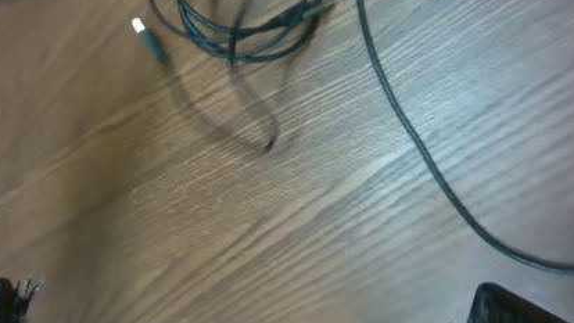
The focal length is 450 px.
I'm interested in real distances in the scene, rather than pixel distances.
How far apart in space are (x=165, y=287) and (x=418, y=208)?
24.7 centimetres

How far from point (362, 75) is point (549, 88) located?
128 millimetres

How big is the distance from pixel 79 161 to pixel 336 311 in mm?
308

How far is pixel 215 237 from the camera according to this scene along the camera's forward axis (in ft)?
1.351

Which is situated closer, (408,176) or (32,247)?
(408,176)

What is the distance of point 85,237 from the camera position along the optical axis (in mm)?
472

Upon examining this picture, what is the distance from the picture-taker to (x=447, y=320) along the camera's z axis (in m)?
0.341

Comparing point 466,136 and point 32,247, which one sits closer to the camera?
point 466,136

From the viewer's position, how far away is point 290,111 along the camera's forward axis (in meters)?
0.383

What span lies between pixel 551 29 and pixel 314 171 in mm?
195

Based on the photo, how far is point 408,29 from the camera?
347 mm

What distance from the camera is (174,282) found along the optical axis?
0.429m

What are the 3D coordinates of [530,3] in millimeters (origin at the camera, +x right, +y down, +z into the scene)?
(168, -110, 318)

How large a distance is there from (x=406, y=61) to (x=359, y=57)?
0.120 ft

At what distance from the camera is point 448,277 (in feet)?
1.115

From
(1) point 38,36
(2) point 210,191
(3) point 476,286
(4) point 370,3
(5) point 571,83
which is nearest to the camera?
(5) point 571,83

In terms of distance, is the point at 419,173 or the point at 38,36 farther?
the point at 38,36

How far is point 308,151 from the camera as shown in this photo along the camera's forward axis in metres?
0.378

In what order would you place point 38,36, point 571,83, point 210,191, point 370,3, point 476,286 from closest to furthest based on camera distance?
point 571,83
point 476,286
point 370,3
point 210,191
point 38,36

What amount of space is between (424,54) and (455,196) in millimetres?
107

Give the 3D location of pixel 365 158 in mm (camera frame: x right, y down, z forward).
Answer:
(61, -3, 361)

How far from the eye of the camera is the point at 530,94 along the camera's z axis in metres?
0.319

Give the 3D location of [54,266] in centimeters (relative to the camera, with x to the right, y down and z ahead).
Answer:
(-26.0, 11.8, 48.9)
